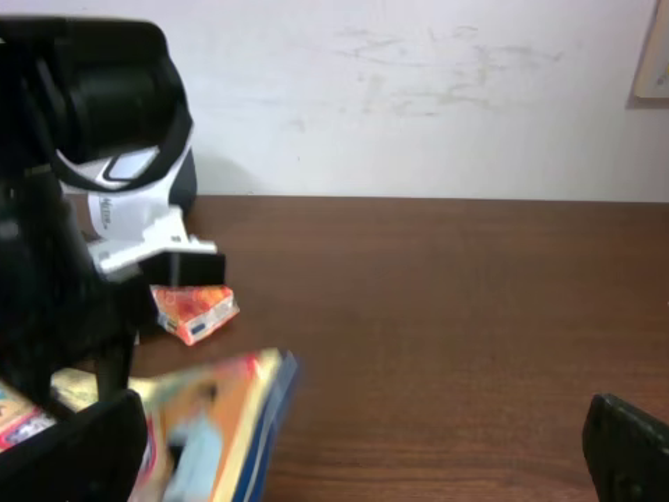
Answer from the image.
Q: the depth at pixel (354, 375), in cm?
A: 33.7cm
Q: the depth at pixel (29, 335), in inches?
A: 8.0in
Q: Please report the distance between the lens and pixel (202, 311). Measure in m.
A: 0.374m
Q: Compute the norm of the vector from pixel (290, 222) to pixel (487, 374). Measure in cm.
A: 31.4cm
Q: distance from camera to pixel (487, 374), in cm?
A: 33.4cm
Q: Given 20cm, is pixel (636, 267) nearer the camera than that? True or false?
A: false
